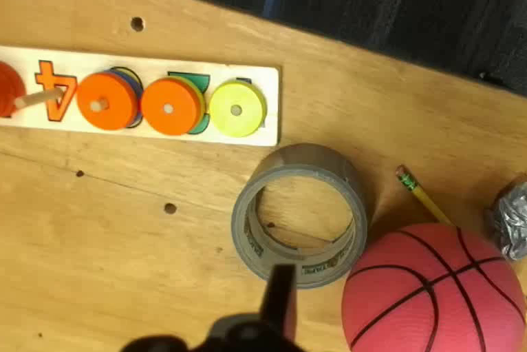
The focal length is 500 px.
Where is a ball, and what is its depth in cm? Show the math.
Pixel: (435, 312)
Edges: (342, 317), (525, 301)
Size in pixels = √((525 − 342)² + (317 − 301)²) = 184 px
True size ≈ 11.2 cm
Depth = focal length × true size / size in pixels = 500 × 11.2 / 184 = 30.4 cm
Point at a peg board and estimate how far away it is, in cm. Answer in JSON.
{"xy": [135, 93], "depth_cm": 32.3}
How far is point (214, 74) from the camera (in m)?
0.325
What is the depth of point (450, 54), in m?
1.170
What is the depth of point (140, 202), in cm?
38.2
